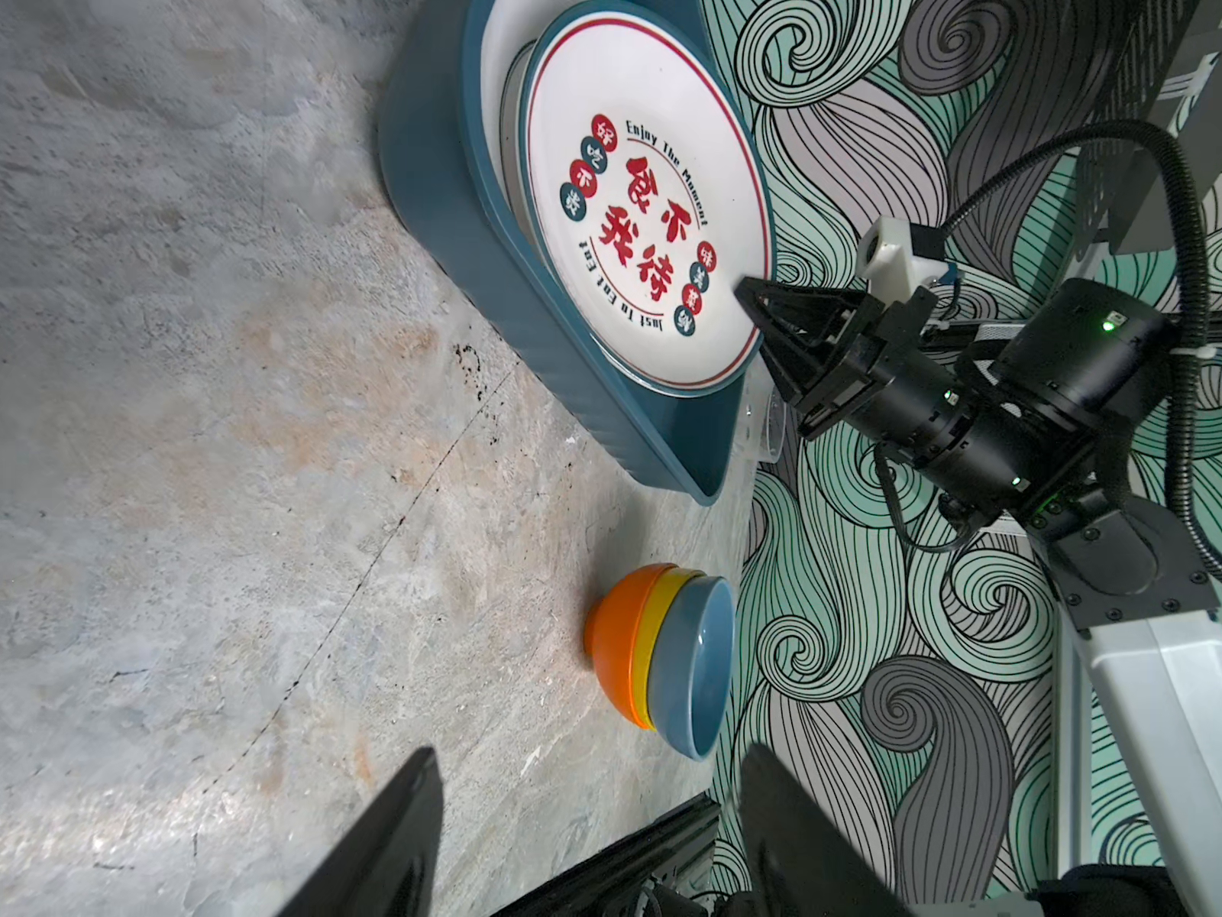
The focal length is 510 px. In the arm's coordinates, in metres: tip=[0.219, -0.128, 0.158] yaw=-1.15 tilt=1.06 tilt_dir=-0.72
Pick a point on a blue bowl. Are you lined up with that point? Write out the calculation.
Blue bowl: at (690, 654)
Spot straight below the gripper: (195, 610)
Offset right in the picture ≈ 0.225 m
Offset up in the picture ≈ -0.079 m
Picture right, in the arm's axes = (cos(yaw), sin(yaw)) = (cos(-1.15), sin(-1.15)) = (0.408, -0.913)
Picture up, in the arm's axes = (-sin(yaw), cos(yaw)) = (0.913, 0.408)
Move = offset right × picture right + offset up × picture up = 0.225 × (0.408, -0.913) + (-0.079) × (0.913, 0.408) = (0.020, -0.238) m
Target = tip + move = (0.219, -0.128) + (0.020, -0.238) = (0.239, -0.366) m
Length of the move = √(0.020² + (-0.238)²) = 0.239 m
Lined up (within 0.02 m)? 0.239 ≥ 0.02, so no
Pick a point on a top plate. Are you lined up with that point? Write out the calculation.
Top plate: at (644, 192)
Spot straight below the gripper: (195, 610)
Offset right in the picture ≈ 0.225 m
Offset up in the picture ≈ 0.190 m
Picture right, in the arm's axes = (cos(yaw), sin(yaw)) = (cos(-1.15), sin(-1.15)) = (0.408, -0.913)
Picture up, in the arm's axes = (-sin(yaw), cos(yaw)) = (0.913, 0.408)
Move = offset right × picture right + offset up × picture up = 0.225 × (0.408, -0.913) + 0.190 × (0.913, 0.408) = (0.265, -0.128) m
Target = tip + move = (0.219, -0.128) + (0.265, -0.128) = (0.484, -0.256) m
Length of the move = √(0.265² + (-0.128)²) = 0.294 m
Lined up (within 0.02 m)? 0.294 ≥ 0.02, so no
